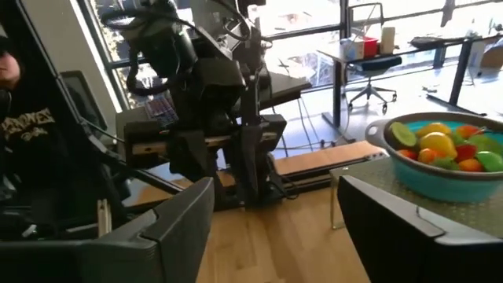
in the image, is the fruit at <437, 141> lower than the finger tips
No.
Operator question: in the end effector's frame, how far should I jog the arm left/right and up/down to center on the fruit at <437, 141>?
Right: 27.0 cm and down: 8.4 cm.
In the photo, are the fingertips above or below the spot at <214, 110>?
Below.
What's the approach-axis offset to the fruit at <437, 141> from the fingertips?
27.3 cm.
